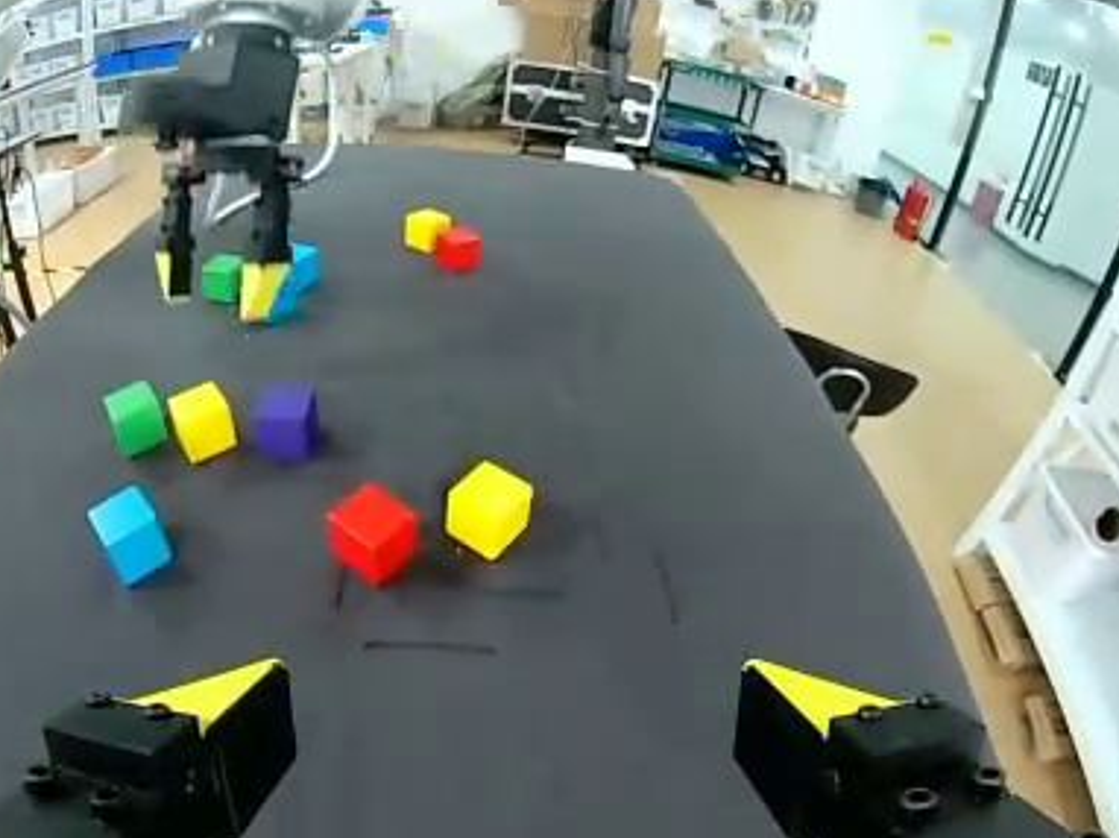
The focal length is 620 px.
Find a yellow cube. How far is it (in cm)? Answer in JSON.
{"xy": [490, 505], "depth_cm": 29.2}
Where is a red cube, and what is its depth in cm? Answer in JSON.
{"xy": [373, 525], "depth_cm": 27.1}
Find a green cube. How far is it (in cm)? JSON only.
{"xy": [139, 414], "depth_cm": 30.5}
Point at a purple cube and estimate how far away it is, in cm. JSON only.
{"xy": [288, 408], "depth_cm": 32.2}
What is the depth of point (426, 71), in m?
3.713
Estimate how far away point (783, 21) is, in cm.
357.0
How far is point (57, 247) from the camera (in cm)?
219.9
